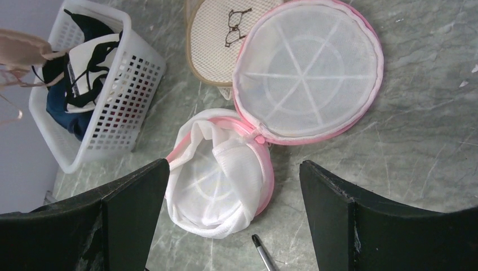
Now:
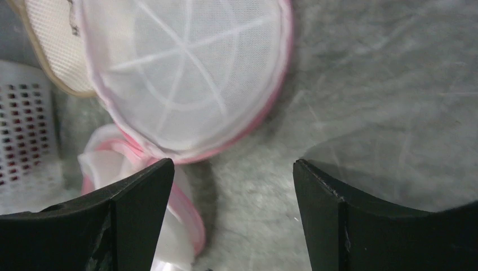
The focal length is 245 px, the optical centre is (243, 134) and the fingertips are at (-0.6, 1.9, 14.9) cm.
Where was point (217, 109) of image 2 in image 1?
[314, 117]
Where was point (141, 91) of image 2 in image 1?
[261, 93]
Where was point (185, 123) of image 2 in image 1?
[288, 121]
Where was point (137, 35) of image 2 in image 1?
[273, 60]
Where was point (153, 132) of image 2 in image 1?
[265, 119]
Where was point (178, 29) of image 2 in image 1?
[302, 65]
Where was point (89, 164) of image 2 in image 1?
[210, 126]
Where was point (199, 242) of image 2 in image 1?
[262, 207]
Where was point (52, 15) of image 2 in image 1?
[211, 31]
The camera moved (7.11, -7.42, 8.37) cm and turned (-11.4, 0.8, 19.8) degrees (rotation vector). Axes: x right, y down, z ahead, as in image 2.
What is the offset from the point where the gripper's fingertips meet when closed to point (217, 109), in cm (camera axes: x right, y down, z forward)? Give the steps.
In image 1: (314, 117)
Lens distortion: small
With the camera's turn undone = (314, 117) rotated by (11.4, -0.8, -19.8) degrees = (294, 44)
Disparity in x = 294 - 217 = 77 px
Pixels from centre = 294 - 243 = 51 px
Depth = (focal length * move right - pixels from centre * move ahead) / disparity = (245 * 7.11 - 51 * 8.37) / 77 = (1741.95 - 426.87) / 77 = 1315.08 / 77 = 17.1 cm
Right of the camera = (x - centre x) * depth / focal length = (217 - 243) * 17.1 / 245 = -1.8 cm
Down from the camera = (y - centre y) * depth / focal length = (109 - 134) * 17.1 / 245 = -1.7 cm
From the fingertips = (right, down, depth) - fingertips = (-1.8, -1.7, 17.1) - (-0.6, 1.9, 14.9) = (-1.2, -3.6, 2.2) cm
Between the fingers? no
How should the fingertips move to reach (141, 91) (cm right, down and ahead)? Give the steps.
In image 1: (261, 93)
Lens distortion: small
With the camera's turn undone = (261, 93) rotated by (11.4, -0.8, -19.8) degrees = (234, 38)
Disparity in x = 234 - 141 = 93 px
Pixels from centre = 234 - 243 = -9 px
Depth = (focal length * move right - pixels from centre * move ahead) / disparity = (245 * 7.11 - (-9) * 8.37) / 93 = (1741.95 - (-75.33)) / 93 = 1817.28 / 93 = 19.5 cm
Right of the camera = (x - centre x) * depth / focal length = (141 - 243) * 19.5 / 245 = -8.1 cm
Down from the camera = (y - centre y) * depth / focal length = (91 - 134) * 19.5 / 245 = -3.4 cm
From the fingertips = (right, down, depth) - fingertips = (-8.1, -3.4, 19.5) - (-0.6, 1.9, 14.9) = (-7.5, -5.3, 4.6) cm
Between the fingers? no
